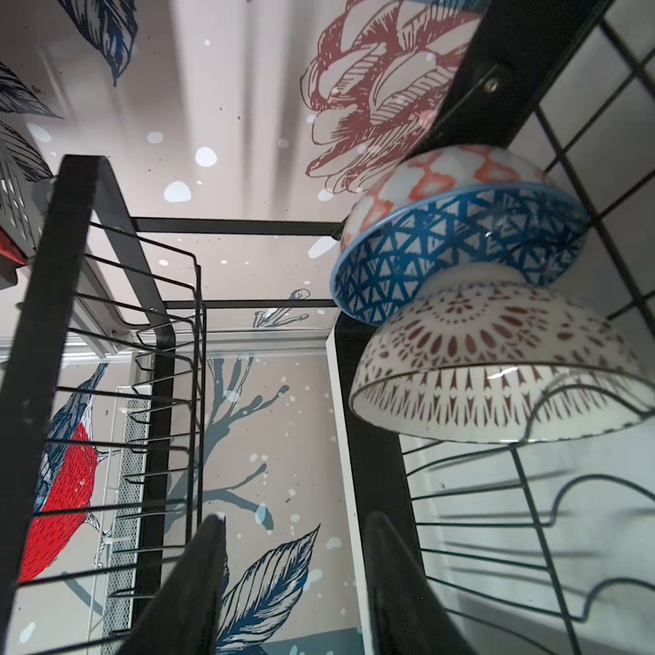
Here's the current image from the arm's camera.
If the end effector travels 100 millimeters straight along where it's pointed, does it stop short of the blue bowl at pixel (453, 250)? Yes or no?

Yes

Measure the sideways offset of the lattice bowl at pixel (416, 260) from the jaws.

Right by 78 millimeters

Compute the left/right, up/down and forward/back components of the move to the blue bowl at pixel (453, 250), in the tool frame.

Right by 99 millimeters, then up by 23 millimeters, then forward by 164 millimeters

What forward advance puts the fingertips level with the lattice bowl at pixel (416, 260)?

169 millimeters

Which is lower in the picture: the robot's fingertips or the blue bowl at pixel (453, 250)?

The robot's fingertips

